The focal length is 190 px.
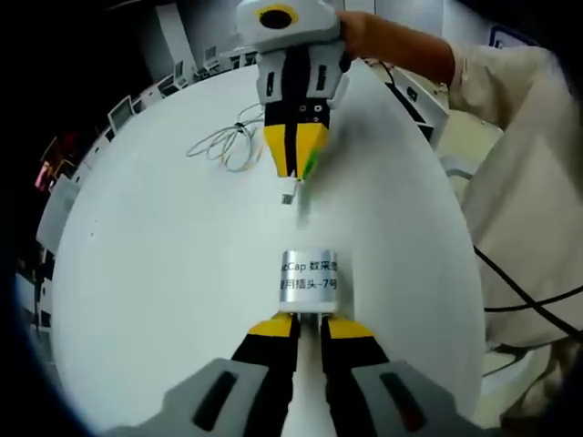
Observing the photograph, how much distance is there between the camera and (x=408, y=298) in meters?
0.126

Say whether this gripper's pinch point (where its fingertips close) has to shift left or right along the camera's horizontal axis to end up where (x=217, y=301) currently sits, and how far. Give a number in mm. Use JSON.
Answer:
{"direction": "left", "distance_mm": 72}

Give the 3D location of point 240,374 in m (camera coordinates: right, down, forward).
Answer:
(-0.023, 0.054, 0.051)

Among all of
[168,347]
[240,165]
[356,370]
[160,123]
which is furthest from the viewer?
[160,123]

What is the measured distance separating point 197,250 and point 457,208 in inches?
10.70

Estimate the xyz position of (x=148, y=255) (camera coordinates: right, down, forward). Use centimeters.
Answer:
(-18.8, 3.6, 16.9)

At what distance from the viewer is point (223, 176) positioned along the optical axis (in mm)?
210

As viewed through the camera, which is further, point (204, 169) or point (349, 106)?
point (349, 106)

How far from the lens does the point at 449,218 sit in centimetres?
15.2

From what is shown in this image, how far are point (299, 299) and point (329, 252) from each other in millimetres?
35

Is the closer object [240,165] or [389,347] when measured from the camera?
[389,347]

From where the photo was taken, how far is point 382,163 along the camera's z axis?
19.3 cm

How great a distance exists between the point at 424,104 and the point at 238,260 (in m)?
0.571

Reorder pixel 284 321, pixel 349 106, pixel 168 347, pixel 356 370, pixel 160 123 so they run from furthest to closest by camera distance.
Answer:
pixel 160 123
pixel 349 106
pixel 168 347
pixel 284 321
pixel 356 370

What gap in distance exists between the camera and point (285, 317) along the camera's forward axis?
0.345ft

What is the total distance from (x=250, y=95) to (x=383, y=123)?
28.8 centimetres

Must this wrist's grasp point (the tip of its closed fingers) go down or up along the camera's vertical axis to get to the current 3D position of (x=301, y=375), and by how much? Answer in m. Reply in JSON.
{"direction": "down", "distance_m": 0.059}

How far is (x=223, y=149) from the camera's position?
9.31 inches

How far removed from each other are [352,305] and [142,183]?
1.193 feet

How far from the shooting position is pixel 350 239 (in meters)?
0.156

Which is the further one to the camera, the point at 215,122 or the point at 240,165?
the point at 215,122

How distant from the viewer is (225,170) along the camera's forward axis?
0.705 ft

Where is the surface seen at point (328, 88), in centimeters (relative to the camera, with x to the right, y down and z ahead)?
(1.9, -11.2, 12.7)

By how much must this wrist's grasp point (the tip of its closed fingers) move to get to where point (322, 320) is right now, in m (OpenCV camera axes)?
(0.013, 0.010, -0.013)

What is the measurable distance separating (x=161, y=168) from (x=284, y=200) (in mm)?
256

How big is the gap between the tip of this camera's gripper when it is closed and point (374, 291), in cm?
5.6

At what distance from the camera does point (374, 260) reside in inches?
5.69
